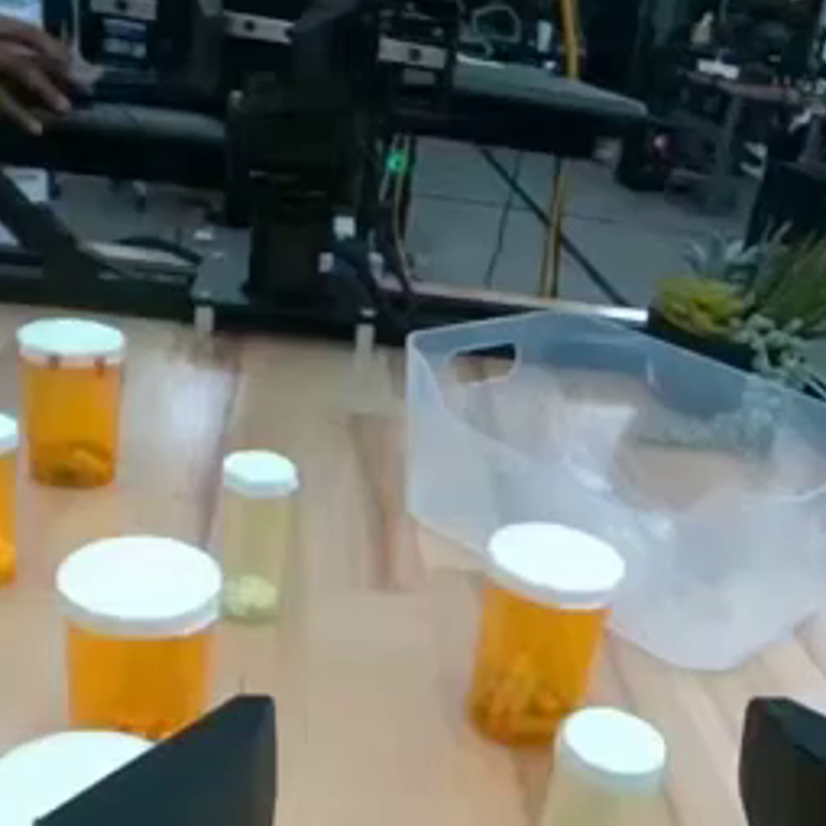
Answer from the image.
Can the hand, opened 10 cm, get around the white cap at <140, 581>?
yes

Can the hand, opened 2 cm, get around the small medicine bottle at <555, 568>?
no

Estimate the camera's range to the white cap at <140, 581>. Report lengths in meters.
0.301

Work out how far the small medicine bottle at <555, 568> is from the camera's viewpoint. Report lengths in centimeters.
34.5

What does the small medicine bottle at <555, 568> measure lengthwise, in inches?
3.0

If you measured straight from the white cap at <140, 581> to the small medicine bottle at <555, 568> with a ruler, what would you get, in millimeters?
132

